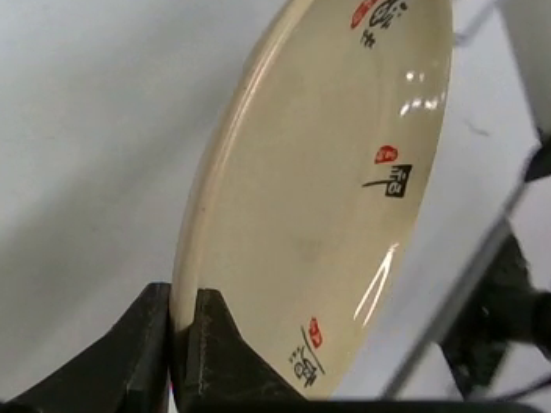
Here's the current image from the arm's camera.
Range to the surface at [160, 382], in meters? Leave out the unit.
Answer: 0.11
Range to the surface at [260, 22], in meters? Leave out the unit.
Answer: 0.48
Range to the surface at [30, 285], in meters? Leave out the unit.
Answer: 0.34
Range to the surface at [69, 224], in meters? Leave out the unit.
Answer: 0.36
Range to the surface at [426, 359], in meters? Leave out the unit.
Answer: 0.63
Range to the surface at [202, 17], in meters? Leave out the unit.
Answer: 0.44
